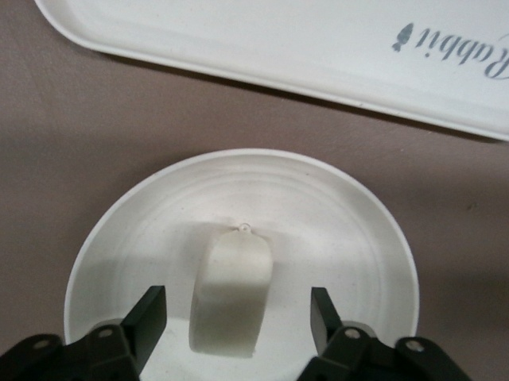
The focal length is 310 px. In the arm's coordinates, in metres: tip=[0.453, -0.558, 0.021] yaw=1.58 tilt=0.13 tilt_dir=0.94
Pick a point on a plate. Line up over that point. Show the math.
Plate: at (332, 237)
Spot straight below the gripper: (237, 310)
Gap right in the picture ≈ 0.059 m
Gap up in the picture ≈ 0.031 m
Picture right, in the arm's axes = (cos(yaw), sin(yaw)) = (cos(1.58), sin(1.58)) = (-0.009, 1.000)
Picture up, in the arm's axes = (-sin(yaw), cos(yaw)) = (-1.000, -0.009)
Move = gap right · picture right + gap up · picture up = 0.059 · (-0.009, 1.000) + 0.031 · (-1.000, -0.009) = (-0.032, 0.059) m
New position = tip + move = (0.453, -0.558) + (-0.032, 0.059) = (0.421, -0.499) m
Length of the move = √((-0.032)² + 0.059²) = 0.067 m
Lined up already (within 0.02 m)? 0.067 ≥ 0.02, so no
